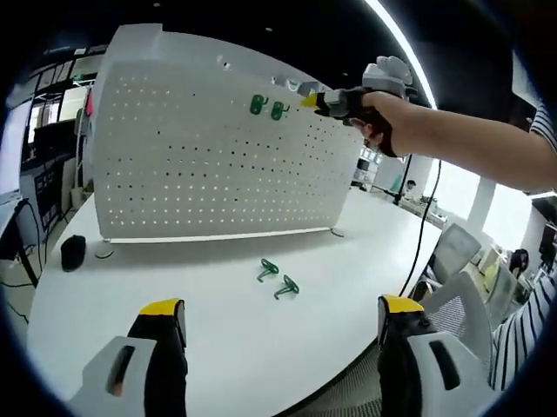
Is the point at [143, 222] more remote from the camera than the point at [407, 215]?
no
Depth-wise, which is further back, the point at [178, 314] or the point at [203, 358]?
the point at [203, 358]
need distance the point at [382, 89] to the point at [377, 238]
0.612 m
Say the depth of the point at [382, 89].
0.183 m
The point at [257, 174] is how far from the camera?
0.401 m
